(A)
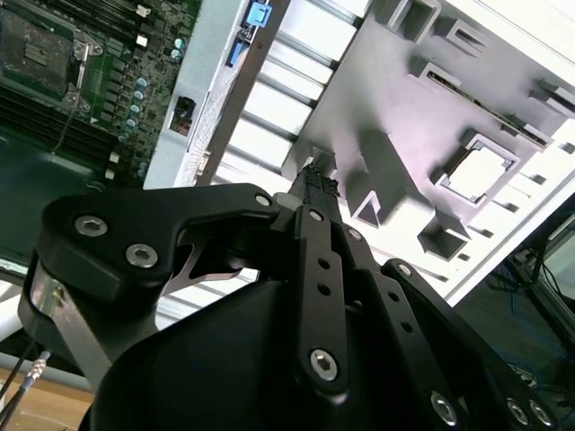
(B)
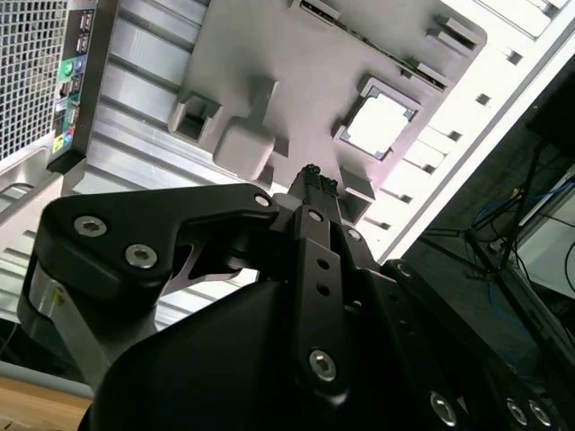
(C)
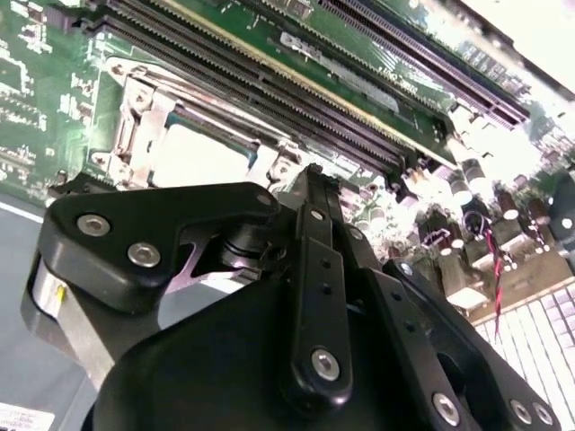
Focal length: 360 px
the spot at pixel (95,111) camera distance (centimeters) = 16.3
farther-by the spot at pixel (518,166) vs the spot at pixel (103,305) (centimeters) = 8.8
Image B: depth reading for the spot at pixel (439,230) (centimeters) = 137.7
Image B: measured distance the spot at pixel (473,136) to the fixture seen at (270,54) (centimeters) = 21.0
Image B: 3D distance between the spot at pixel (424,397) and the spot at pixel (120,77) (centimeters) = 35.0
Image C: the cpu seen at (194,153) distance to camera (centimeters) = 16.4
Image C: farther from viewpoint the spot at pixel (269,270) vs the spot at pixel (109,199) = spot at pixel (269,270)
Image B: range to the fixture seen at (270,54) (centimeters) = 30.5
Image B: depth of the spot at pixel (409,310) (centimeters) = 9.1
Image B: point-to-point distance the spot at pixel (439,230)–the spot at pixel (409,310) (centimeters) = 140.5
